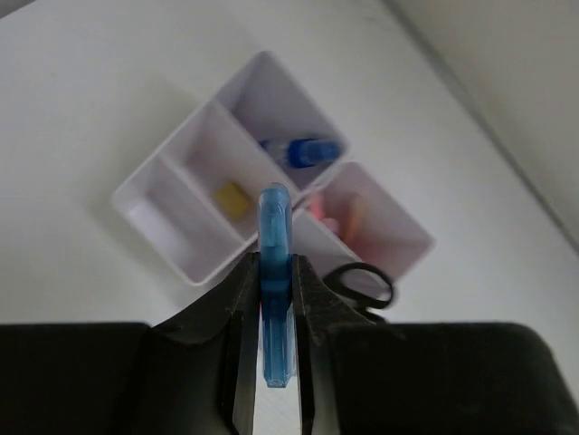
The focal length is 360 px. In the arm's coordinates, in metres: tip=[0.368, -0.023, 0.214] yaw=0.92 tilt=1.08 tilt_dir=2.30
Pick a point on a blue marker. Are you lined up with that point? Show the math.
Blue marker: pixel (274, 212)
Where the gripper would land if lowered vertically: (278, 261)
Offset right in the image ≈ -0.004 m
Offset up in the image ≈ 0.018 m
Image right, in the arm's axes = (cos(yaw), sin(yaw)) = (cos(0.92), sin(0.92)) = (0.606, 0.796)
Image up, in the arm's axes = (-sin(yaw), cos(yaw)) = (-0.796, 0.606)
Move = offset right * image right + offset up * image up = -0.004 * (0.606, 0.796) + 0.018 * (-0.796, 0.606) = (-0.017, 0.008) m
New position = tip + move = (0.368, -0.023) + (-0.017, 0.008) = (0.351, -0.015) m
Distance to move = sqrt((-0.017)^2 + 0.008^2) = 0.019 m
Lined up (within 0.02 m)? 0.019 < 0.02, so yes
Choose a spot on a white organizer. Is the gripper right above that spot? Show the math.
White organizer: pixel (166, 199)
Where the gripper would land if lowered vertically: (278, 261)
Offset right in the image ≈ -0.049 m
Offset up in the image ≈ 0.066 m
Image right, in the arm's axes = (cos(yaw), sin(yaw)) = (cos(0.92), sin(0.92)) = (0.606, 0.796)
Image up, in the arm's axes = (-sin(yaw), cos(yaw)) = (-0.796, 0.606)
Move = offset right * image right + offset up * image up = -0.049 * (0.606, 0.796) + 0.066 * (-0.796, 0.606) = (-0.082, 0.001) m
New position = tip + move = (0.368, -0.023) + (-0.082, 0.001) = (0.286, -0.022) m
Distance to move = sqrt((-0.082)^2 + 0.001^2) = 0.082 m
Lined up (within 0.02 m)? 0.082 >= 0.02, so no
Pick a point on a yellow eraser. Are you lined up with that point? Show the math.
Yellow eraser: pixel (233, 201)
Where the gripper would land if lowered vertically: (278, 261)
Offset right in the image ≈ 0.013 m (measured parallel to the ground, though from here the point appears left of the landing spot)
Offset up in the image ≈ 0.067 m
Image right, in the arm's axes = (cos(yaw), sin(yaw)) = (cos(0.92), sin(0.92)) = (0.606, 0.796)
Image up, in the arm's axes = (-sin(yaw), cos(yaw)) = (-0.796, 0.606)
Move = offset right * image right + offset up * image up = 0.013 * (0.606, 0.796) + 0.067 * (-0.796, 0.606) = (-0.045, 0.051) m
New position = tip + move = (0.368, -0.023) + (-0.045, 0.051) = (0.323, 0.028) m
Distance to move = sqrt((-0.045)^2 + 0.051^2) = 0.068 m
Lined up (within 0.02 m)? 0.068 >= 0.02, so no
